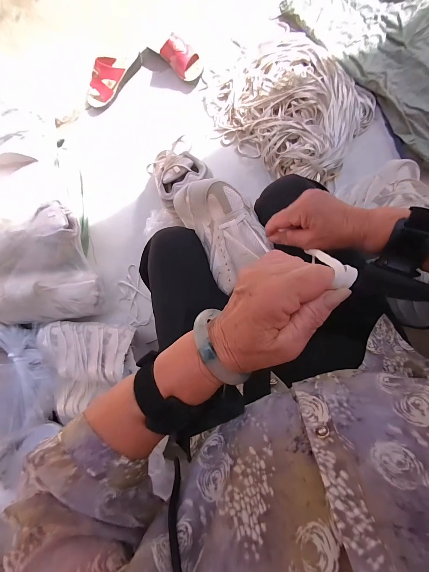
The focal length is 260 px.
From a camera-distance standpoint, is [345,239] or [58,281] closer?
[345,239]

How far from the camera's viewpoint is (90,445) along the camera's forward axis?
206 mm

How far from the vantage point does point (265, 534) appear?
16.2 cm

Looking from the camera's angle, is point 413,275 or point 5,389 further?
point 5,389

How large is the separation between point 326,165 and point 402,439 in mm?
701

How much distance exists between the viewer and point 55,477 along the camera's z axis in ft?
0.63

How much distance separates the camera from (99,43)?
918 mm

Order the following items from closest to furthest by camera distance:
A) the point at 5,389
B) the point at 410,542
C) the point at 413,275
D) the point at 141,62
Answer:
the point at 410,542 → the point at 413,275 → the point at 5,389 → the point at 141,62

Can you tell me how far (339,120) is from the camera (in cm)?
70.8

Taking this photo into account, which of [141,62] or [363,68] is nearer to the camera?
[363,68]

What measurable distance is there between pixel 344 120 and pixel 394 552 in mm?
864

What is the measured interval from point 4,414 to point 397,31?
1555 millimetres

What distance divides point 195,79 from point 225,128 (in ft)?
0.63

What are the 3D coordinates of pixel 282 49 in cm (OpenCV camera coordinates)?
(19.6, -68.4, 74.7)

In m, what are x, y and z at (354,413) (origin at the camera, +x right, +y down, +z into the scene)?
(0.111, 0.100, 0.204)

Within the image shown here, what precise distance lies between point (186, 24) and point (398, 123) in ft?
2.62

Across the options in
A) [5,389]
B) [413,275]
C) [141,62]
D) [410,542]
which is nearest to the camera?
[410,542]

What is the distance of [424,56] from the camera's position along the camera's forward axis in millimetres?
753

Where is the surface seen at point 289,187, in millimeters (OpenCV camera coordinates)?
(122, -160, 422)

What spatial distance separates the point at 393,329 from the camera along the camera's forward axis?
0.35m

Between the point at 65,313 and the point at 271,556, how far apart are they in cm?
77.0

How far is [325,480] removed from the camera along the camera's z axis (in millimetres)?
169

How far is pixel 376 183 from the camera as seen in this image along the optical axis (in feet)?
1.71
